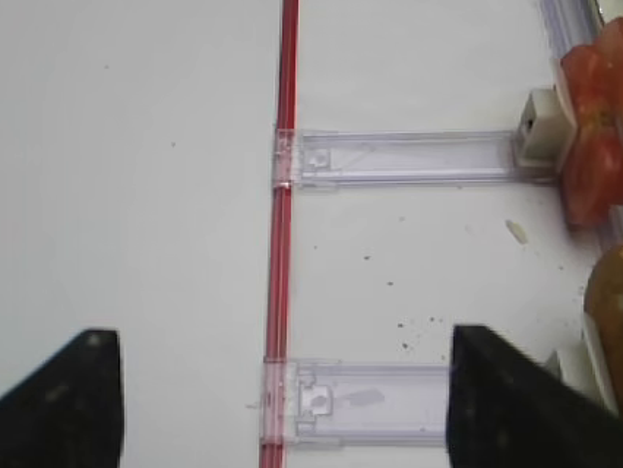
1. Is point column 569, row 15 further back in the scene than point column 190, row 424? Return a boolean.
True
2. Is the bare worktop @ column 76, row 114 further back in the scene than point column 547, row 106? Return a boolean.
True
3. Is point column 496, row 41 further back in the scene than point column 575, row 449? Return a boolean.
True
